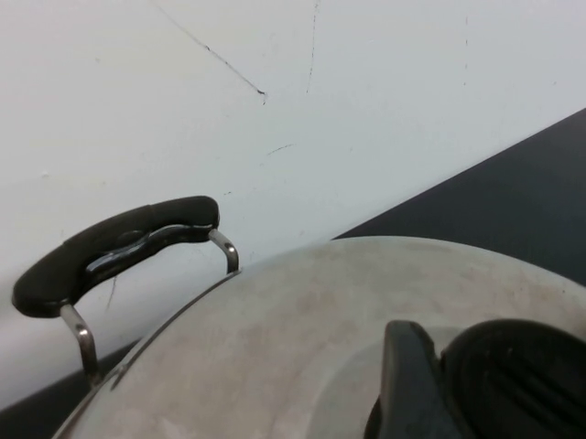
What depth would a depth sensor at the camera report for pixel column 392, row 352 in centimetres? around 10 cm
Camera-to-pixel column 396, row 416 range in centimetres? around 8 cm
In this picture, how far from the camera is pixel column 427, row 378 in centimetres? around 9 cm
How far does pixel column 442, row 412 lie from the point of view of this shot in centimetres? around 8 cm
Pixel column 427, row 378 is how far from pixel column 442, row 412 in centimetres? around 1 cm
